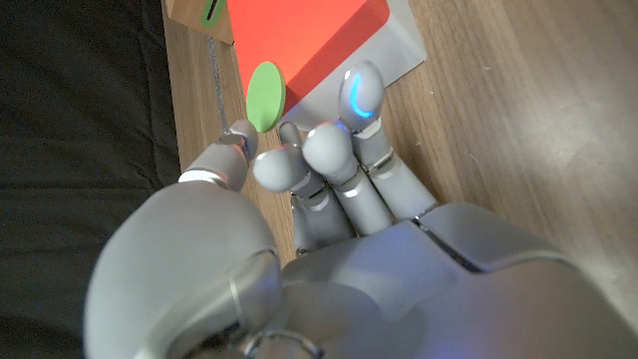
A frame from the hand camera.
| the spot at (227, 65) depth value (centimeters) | 37.4 |
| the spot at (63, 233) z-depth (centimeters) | 42.4 |
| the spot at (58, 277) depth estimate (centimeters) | 40.9 |
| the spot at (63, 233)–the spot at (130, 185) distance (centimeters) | 13.1 |
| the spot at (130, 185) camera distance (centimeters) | 50.5 |
